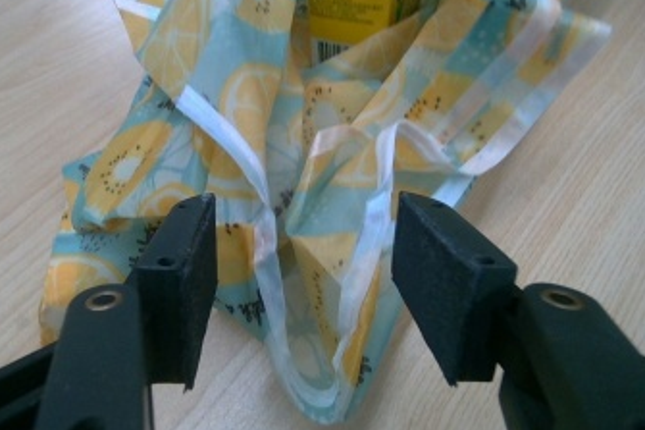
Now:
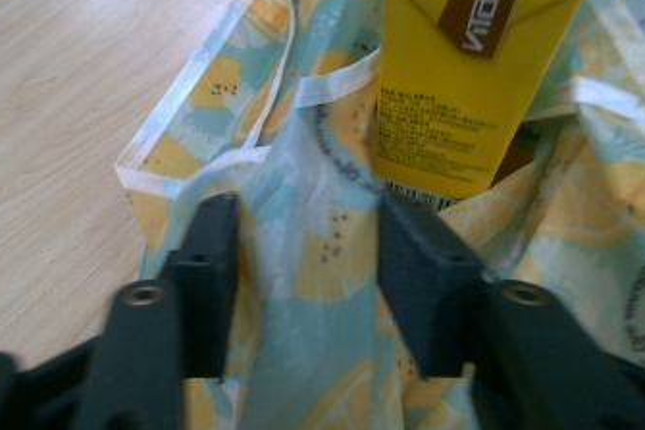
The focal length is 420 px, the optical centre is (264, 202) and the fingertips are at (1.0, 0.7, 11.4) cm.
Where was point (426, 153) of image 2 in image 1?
out of view
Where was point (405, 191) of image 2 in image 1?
[332, 48]
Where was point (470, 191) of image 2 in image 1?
[371, 32]
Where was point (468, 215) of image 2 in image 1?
[367, 48]
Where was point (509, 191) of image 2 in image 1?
[401, 31]
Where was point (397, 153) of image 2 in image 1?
[321, 5]
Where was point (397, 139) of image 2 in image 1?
out of view
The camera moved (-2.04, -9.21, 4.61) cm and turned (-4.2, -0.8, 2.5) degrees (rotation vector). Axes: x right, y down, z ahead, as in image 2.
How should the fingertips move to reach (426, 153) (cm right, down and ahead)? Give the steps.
Match in image 1: out of view, so can't triangulate
Depth ≈ 13.7 cm
Right of the camera = (x - centre x) * depth / focal length = (426 - 264) * 13.7 / 420 = 5.3 cm
Down from the camera = (y - centre y) * depth / focal length = (153 - 202) * 13.7 / 420 = -1.6 cm
From the fingertips = (right, down, depth) - fingertips = (5.3, -1.6, 13.7) - (1.0, 0.7, 11.4) = (4.3, -2.3, 2.3) cm
Between the fingers? no
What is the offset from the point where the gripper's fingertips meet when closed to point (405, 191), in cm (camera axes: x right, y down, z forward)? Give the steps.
Match in image 1: (332, 48)
Lens distortion: small
With the camera's turn undone = (332, 48) rotated by (4.2, 0.8, -2.5) degrees = (333, 9)
Parallax in y = 9 - 191 = -182 px
Pixels from centre = 9 - 202 = -193 px
Depth = (focal length * move down - pixels from centre * move ahead) / parallax = (420 * (-9.21) - (-193) * 4.61) / (-182) = (-3868.2 - (-889.73)) / (-182) = -2978.47 / (-182) = 16.4 cm
Right of the camera = (x - centre x) * depth / focal length = (405 - 264) * 16.4 / 420 = 5.5 cm
Down from the camera = (y - centre y) * depth / focal length = (191 - 202) * 16.4 / 420 = -0.4 cm
From the fingertips = (right, down, depth) - fingertips = (5.5, -0.4, 16.4) - (1.0, 0.7, 11.4) = (4.5, -1.1, 5.0) cm
Between the fingers? no
